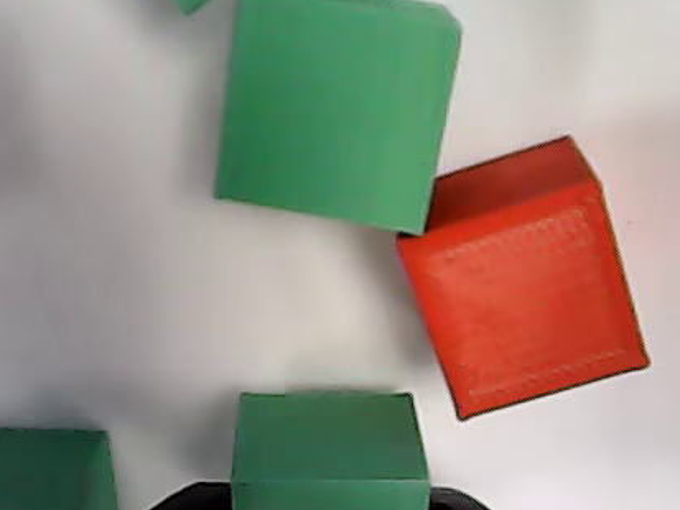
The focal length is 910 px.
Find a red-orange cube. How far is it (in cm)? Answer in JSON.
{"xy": [516, 272], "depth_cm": 9.3}
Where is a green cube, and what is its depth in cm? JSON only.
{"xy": [340, 74], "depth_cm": 8.4}
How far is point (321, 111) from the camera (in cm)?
8.6
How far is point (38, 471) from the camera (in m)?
0.109
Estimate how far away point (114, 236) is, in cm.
10.9
